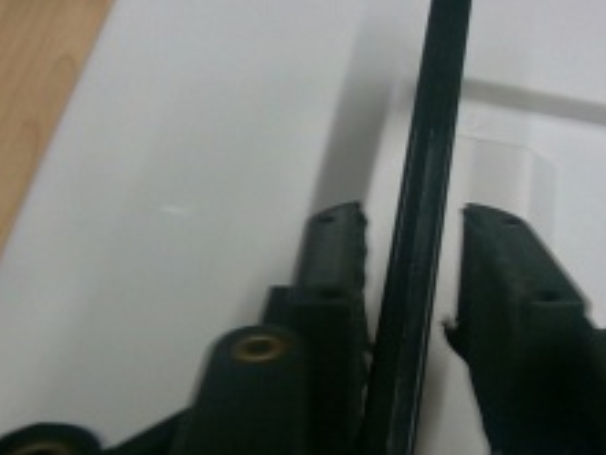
Can you tell how far pixel [566, 47] is from the camera, in m? Round it. Answer: About 0.17 m.
Can you tell how far pixel [78, 37] is from the camera, in m? Round it. Answer: About 0.34 m.
Can you tell how far pixel [130, 324] is from the camera, in m? Round it. Answer: About 0.14 m.
Can you tell how far pixel [596, 39] is from the camera, in m? Round it. Answer: About 0.17 m.
Can you tell how far pixel [17, 91] is from the camera, in m? Round it. Answer: About 0.32 m.
Can you tell how far pixel [552, 360] is from the camera, in m? Round it. Answer: About 0.07 m.
